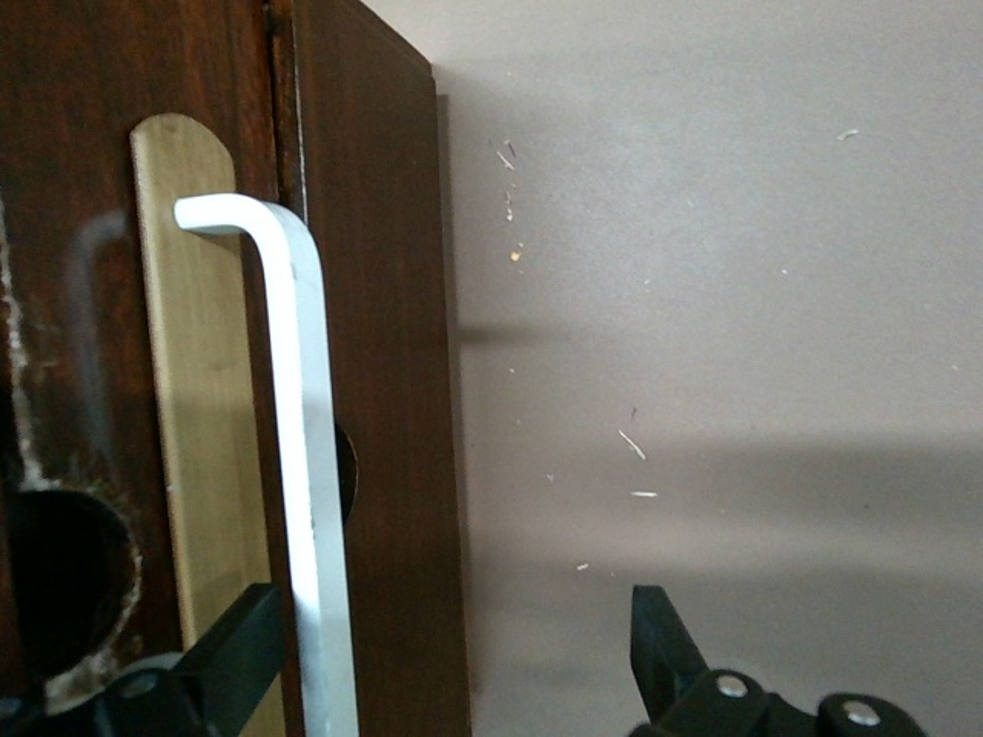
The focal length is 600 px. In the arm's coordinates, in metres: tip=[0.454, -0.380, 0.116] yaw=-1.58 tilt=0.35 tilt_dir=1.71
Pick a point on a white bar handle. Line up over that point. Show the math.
White bar handle: at (309, 462)
Spot straight below the gripper: (564, 471)
Gap right in the image ~ -0.021 m
Gap up in the image ~ 0.047 m
Image right, in the arm's axes = (cos(yaw), sin(yaw)) = (cos(-1.58), sin(-1.58)) = (-0.009, -1.000)
Image up, in the arm's axes = (-sin(yaw), cos(yaw)) = (1.000, -0.009)
Move = gap right * image right + gap up * image up = -0.021 * (-0.009, -1.000) + 0.047 * (1.000, -0.009) = (0.047, 0.021) m
New position = tip + move = (0.454, -0.380) + (0.047, 0.021) = (0.501, -0.359) m
Length of the move = sqrt(0.047**2 + 0.021**2) = 0.051 m
Lined up to begin with (within 0.02 m)? 0.051 >= 0.02, so no
